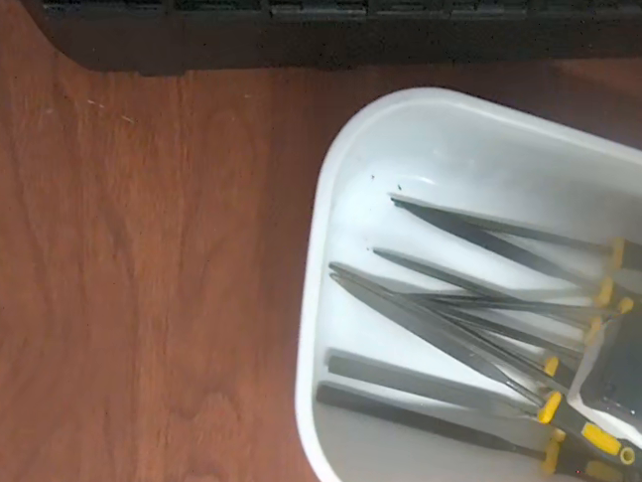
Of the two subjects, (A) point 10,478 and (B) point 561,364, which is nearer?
(A) point 10,478

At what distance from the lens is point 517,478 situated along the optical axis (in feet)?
1.01

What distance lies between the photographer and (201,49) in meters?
0.29

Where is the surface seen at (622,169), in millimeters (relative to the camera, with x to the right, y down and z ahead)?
(138, -34, 299)

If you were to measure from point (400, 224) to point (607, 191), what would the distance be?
105mm

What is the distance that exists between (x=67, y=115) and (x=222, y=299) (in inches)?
3.38

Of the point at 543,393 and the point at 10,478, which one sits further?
the point at 543,393

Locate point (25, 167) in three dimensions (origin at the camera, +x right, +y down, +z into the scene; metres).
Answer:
(-0.105, -0.022, 0.324)

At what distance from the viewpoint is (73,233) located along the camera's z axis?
1.055ft

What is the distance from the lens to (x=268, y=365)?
0.32 meters

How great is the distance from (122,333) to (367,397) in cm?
10.2

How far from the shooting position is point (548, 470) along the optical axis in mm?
317

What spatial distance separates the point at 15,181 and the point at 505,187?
20.1 cm

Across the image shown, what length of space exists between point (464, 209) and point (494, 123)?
0.06m

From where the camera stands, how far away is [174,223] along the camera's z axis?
0.33 m

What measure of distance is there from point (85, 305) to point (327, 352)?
0.310 ft

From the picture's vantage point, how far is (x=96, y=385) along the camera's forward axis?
313 millimetres

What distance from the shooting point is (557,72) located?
0.36 metres

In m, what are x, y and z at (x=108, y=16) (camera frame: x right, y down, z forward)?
(-0.054, -0.056, 0.237)

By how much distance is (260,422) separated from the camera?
317 millimetres
